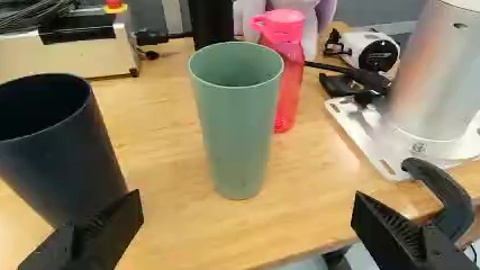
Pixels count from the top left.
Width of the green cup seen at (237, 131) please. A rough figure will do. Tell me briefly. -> Maybe 3 in.
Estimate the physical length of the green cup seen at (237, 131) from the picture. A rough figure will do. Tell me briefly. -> Approximately 7 in.
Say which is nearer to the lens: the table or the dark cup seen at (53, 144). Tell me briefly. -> The dark cup, by the look of it.
